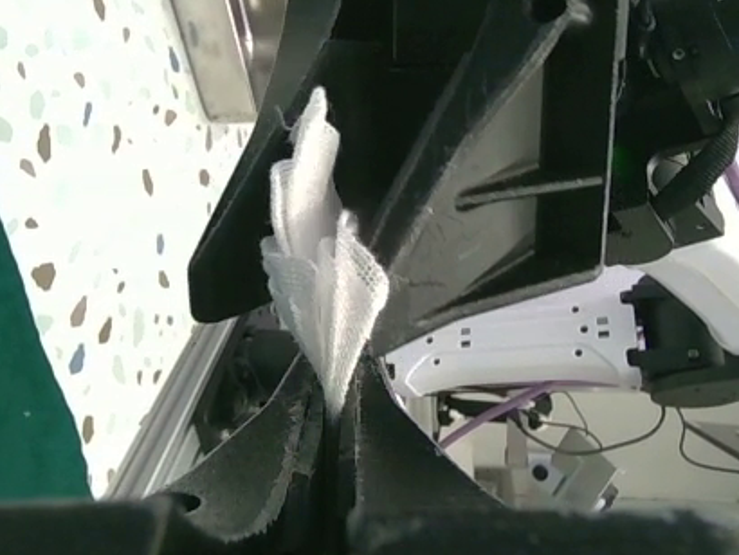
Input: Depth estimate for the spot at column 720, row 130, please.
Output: Roughly 25.8 cm.
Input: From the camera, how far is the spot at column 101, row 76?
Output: Roughly 41.7 cm.
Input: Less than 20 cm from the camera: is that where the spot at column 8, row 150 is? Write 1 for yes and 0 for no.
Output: 0
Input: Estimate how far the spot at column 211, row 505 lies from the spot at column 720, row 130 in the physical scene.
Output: Roughly 24.8 cm.
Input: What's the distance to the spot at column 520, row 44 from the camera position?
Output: Roughly 13.9 cm.
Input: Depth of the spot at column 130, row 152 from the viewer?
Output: Roughly 45.4 cm.
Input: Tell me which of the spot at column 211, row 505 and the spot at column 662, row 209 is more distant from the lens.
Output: The spot at column 662, row 209.
